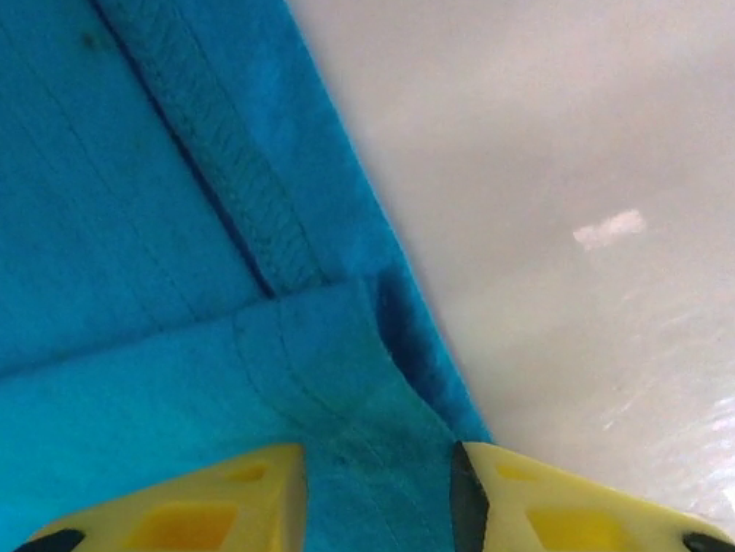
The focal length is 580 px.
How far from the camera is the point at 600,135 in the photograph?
0.251 ft

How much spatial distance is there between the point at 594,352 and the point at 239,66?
0.070m

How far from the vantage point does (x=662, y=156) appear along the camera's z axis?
0.255ft

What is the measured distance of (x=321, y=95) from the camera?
75 millimetres

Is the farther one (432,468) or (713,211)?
(432,468)

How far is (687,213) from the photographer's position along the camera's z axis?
3.20 inches

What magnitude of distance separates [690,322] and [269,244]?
0.067 metres

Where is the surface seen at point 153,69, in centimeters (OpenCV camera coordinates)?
(-2.8, -2.7, 7.4)

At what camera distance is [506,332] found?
0.092 metres

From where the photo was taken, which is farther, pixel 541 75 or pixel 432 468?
pixel 432 468

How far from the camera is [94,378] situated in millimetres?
98

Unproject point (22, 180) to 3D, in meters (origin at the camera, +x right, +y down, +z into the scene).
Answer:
(-0.050, -0.014, 0.083)

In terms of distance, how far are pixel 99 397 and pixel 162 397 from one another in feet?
0.038

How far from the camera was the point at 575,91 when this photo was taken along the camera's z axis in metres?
0.074

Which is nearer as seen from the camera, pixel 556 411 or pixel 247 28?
pixel 247 28

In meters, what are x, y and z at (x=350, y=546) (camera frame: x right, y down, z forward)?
(-0.003, 0.053, 0.113)

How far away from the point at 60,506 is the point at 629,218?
11.7 cm

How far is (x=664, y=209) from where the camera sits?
0.266ft

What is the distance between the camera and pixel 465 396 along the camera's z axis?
96 mm
